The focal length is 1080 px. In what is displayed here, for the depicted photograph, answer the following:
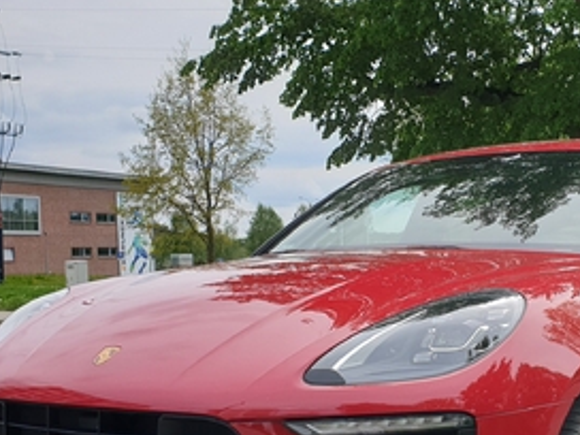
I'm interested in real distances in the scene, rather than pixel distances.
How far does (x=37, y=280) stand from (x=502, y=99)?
1155 inches

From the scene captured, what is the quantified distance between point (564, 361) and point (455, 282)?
1.42 feet

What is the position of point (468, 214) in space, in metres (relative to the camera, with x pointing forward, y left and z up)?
(4.09, -0.68, 0.01)

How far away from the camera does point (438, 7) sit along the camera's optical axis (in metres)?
15.7

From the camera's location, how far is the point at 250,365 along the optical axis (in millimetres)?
2742

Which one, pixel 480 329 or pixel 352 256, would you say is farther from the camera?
pixel 352 256

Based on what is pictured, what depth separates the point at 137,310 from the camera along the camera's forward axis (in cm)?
334

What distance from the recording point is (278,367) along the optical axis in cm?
271

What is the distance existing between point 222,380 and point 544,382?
0.83m

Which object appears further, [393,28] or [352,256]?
[393,28]

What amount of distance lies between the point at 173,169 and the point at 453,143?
81.2 feet

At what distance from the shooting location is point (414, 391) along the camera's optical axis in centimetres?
259

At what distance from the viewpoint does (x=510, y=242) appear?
149 inches

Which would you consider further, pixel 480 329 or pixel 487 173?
pixel 487 173

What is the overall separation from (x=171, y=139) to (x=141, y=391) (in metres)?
37.9

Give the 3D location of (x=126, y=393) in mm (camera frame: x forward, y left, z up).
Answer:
(2818, 414, -451)

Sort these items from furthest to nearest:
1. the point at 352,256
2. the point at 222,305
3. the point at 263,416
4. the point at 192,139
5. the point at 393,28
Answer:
the point at 192,139, the point at 393,28, the point at 352,256, the point at 222,305, the point at 263,416

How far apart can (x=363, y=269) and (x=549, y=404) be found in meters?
0.91

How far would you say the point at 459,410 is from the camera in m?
2.58

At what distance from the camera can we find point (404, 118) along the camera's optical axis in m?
17.4

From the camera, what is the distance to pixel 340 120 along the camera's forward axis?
17630 mm

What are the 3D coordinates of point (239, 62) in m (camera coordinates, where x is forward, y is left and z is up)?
(18.06, 0.79, 2.51)

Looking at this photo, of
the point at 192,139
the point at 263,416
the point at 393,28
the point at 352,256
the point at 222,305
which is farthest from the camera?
the point at 192,139
